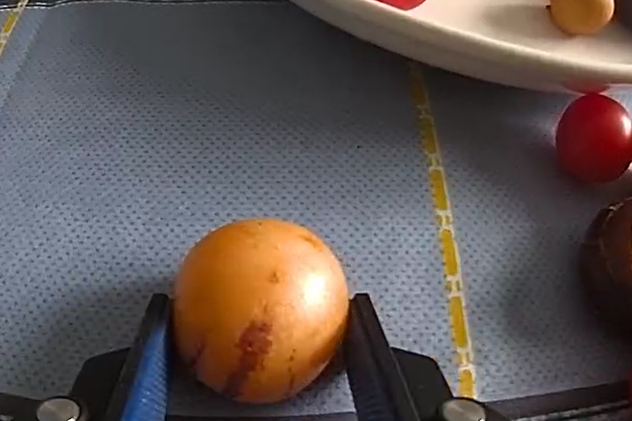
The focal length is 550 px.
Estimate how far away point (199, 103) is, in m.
0.176
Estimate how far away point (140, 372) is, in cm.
9.1
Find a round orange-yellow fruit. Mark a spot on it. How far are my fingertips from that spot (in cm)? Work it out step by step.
Where the fingertips would meet: at (257, 318), depth ≈ 13.1 cm
Round orange-yellow fruit: at (257, 293), depth ≈ 10.4 cm
Ahead = object depth − fingertip depth = 10.4 − 13.1 = -2.7 cm
Right of the fingertips ≈ 0.0 cm
Down from the fingertips ≈ -1.2 cm
Total distance = √(ahead² + right² + down²) = √((-2.7)² + 0.0² + (-1.2)²) = 3.0 cm
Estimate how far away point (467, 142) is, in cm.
16.5
